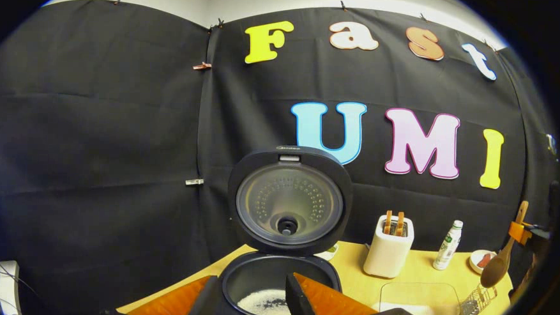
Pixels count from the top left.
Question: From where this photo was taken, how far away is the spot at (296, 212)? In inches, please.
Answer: About 15.4 inches

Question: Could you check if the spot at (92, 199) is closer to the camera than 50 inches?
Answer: Yep

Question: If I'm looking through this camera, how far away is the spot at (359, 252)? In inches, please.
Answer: About 26.1 inches

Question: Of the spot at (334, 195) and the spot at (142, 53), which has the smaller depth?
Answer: The spot at (334, 195)

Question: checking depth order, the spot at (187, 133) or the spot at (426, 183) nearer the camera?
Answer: The spot at (426, 183)

